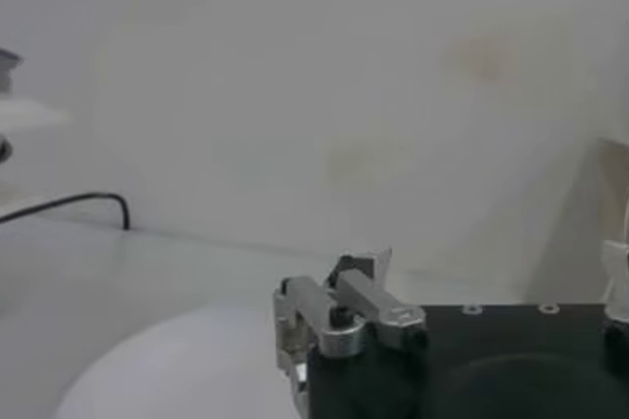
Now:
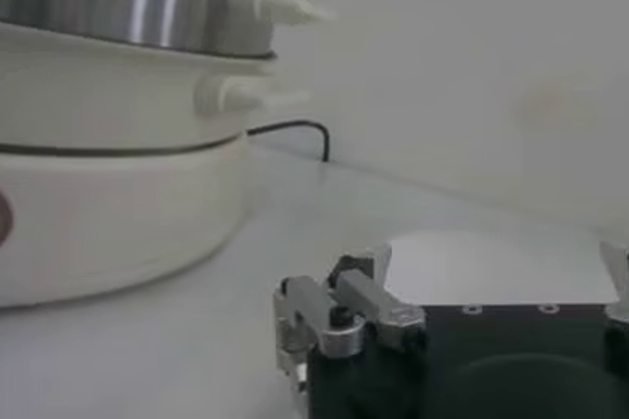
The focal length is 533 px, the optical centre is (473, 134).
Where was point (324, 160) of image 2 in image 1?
[125, 228]
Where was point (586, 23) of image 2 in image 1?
[385, 81]
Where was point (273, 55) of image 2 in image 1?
[4, 156]
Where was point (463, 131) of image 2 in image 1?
[272, 189]
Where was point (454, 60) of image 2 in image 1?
[257, 121]
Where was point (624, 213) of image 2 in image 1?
[436, 255]
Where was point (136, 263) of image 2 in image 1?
out of view
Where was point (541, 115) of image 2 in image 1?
[348, 169]
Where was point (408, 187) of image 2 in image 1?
[215, 250]
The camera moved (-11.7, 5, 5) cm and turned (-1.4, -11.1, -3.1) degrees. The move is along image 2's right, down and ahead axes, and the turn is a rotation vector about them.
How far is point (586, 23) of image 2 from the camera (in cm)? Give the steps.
Same point in image 1: (385, 81)
Lens distortion: small
Corrected for the turn = (385, 81) rotated by (1.4, 11.1, 3.1) degrees = (492, 67)
Parallax in x = 492 - 586 = -94 px
Pixels from centre = 492 - 473 = 19 px
Depth = (focal length * move right - pixels from centre * move ahead) / parallax = (533 * (-11.7) - 19 * 5) / (-94) = (-6236.1 - 95) / (-94) = -6331.1 / (-94) = 67.4 cm
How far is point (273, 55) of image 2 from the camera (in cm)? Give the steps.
Same point in image 1: (4, 156)
Lens distortion: too large to triangulate
Estimated depth ≈ 39.1 cm
